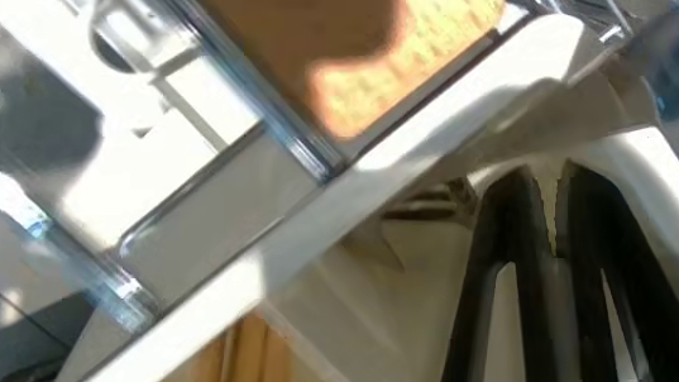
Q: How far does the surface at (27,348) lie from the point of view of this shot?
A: 77.7 centimetres.
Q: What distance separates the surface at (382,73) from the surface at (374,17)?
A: 1.0 centimetres.
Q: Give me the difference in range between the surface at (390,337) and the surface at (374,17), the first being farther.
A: 6.9 centimetres.
